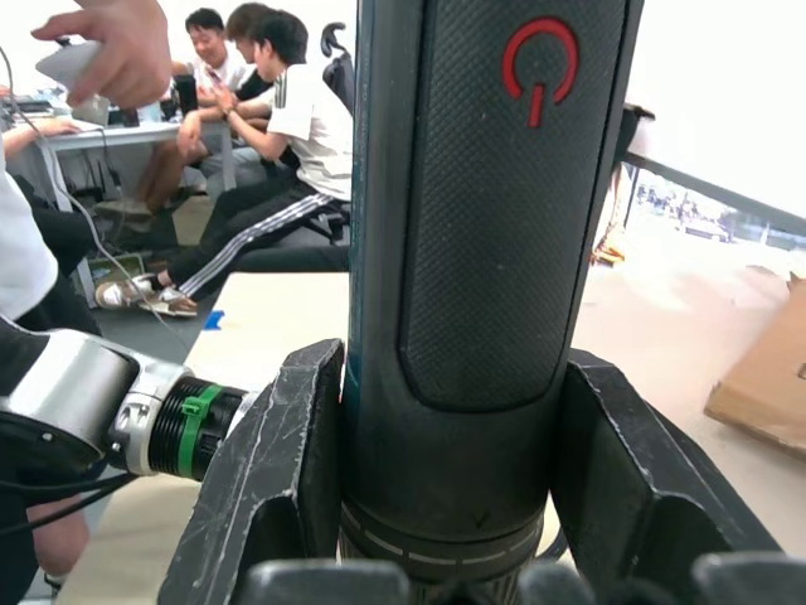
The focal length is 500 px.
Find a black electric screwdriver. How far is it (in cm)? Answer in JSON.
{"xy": [491, 101], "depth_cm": 5.6}
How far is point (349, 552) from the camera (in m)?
0.09
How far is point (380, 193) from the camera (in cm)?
6.1
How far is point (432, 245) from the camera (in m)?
0.06
